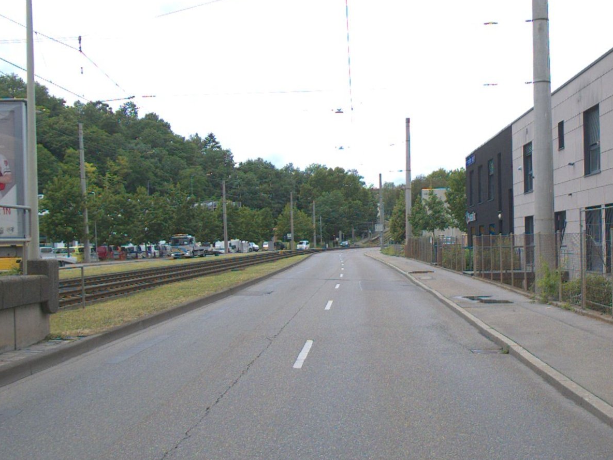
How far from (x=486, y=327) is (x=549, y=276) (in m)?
5.30

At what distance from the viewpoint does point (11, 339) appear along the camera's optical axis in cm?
1086

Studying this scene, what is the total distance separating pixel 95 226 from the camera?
81.9 m

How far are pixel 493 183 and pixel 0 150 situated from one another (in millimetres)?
42975

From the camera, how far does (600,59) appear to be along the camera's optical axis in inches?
1117

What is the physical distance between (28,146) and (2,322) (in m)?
2.86

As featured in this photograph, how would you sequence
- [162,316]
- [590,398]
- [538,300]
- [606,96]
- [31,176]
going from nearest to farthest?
[590,398] < [31,176] < [162,316] < [538,300] < [606,96]

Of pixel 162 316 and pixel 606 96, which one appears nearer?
pixel 162 316

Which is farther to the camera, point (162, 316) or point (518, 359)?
point (162, 316)

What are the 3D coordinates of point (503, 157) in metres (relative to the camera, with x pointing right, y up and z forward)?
(11.19, 3.93, 46.75)

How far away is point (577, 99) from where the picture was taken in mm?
31439

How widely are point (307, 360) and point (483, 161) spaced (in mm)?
44555

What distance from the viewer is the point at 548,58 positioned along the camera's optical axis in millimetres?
24492

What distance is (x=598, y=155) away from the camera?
29.5 meters

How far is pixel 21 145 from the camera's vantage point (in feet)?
40.4

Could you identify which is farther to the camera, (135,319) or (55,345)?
(135,319)

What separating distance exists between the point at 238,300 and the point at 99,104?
753 centimetres

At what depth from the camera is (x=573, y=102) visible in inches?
1259

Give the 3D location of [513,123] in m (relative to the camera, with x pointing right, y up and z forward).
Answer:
(11.00, 5.42, 43.85)

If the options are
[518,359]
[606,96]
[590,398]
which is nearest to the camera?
[590,398]

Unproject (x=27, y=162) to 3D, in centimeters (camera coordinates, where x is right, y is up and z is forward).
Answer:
(-397, 92, 1236)

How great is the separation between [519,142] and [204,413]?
37.3 metres

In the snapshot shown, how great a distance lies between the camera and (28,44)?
1206 centimetres
